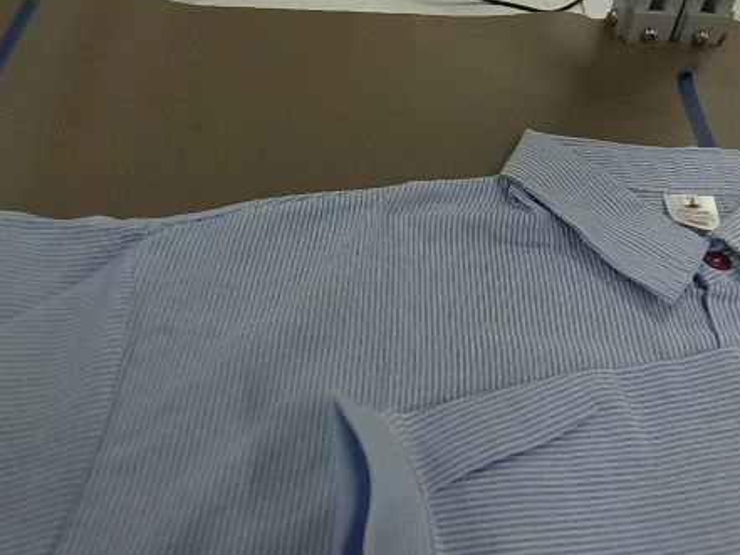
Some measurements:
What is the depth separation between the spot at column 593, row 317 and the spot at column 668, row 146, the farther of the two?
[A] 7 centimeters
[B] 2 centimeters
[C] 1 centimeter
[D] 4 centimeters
[A] 7 centimeters
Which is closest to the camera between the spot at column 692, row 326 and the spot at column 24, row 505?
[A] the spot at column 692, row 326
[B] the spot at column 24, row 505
[B] the spot at column 24, row 505
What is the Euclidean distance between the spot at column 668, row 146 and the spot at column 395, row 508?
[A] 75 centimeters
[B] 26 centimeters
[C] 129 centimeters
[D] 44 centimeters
[B] 26 centimeters
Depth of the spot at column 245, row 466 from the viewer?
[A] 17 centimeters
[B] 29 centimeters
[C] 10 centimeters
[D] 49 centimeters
[B] 29 centimeters
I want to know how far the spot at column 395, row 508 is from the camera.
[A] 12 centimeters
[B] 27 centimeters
[B] 27 centimeters
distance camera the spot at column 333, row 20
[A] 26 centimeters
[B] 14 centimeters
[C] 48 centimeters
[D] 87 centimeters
[C] 48 centimeters
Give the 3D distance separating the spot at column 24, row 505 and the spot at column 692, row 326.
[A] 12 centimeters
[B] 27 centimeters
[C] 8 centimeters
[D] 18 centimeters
[B] 27 centimeters
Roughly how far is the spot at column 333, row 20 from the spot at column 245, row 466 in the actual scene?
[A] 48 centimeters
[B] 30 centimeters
[B] 30 centimeters
